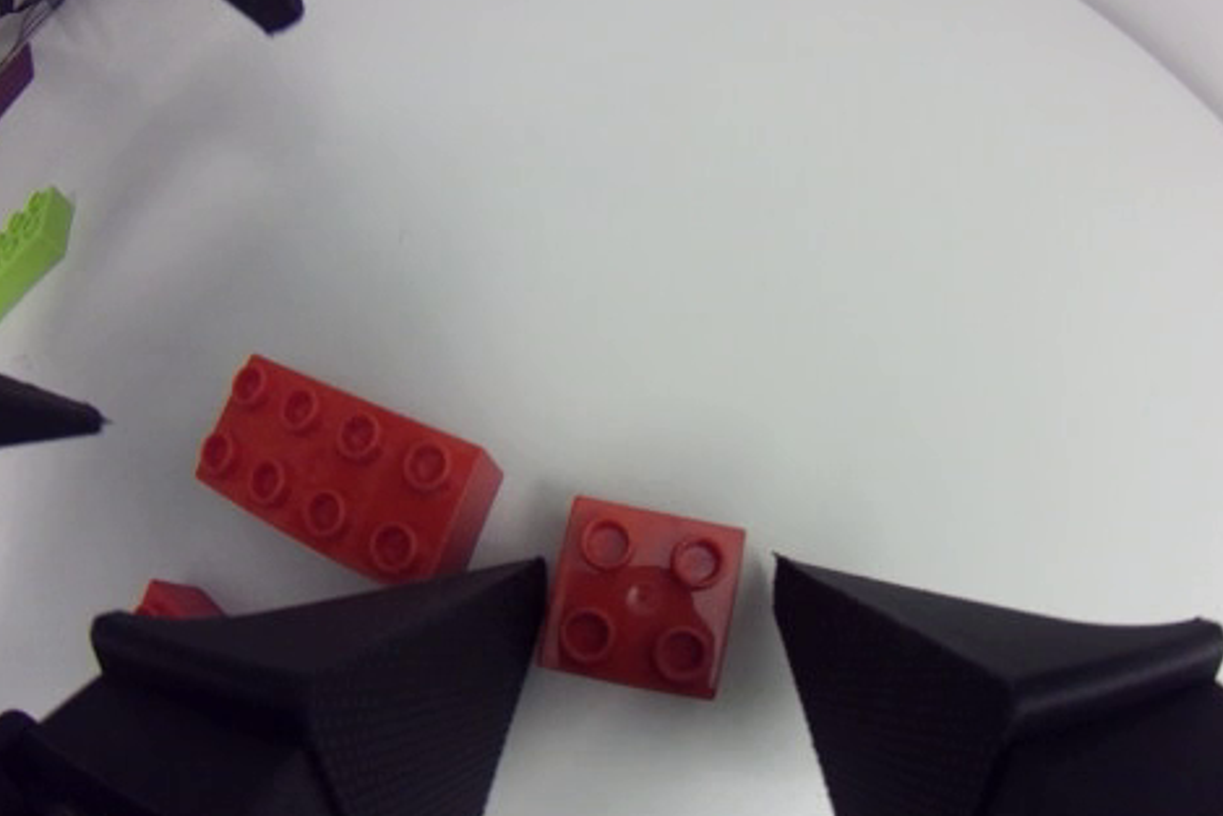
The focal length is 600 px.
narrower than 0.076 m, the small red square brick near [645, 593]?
Yes
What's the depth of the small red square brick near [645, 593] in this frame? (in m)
About 0.102 m
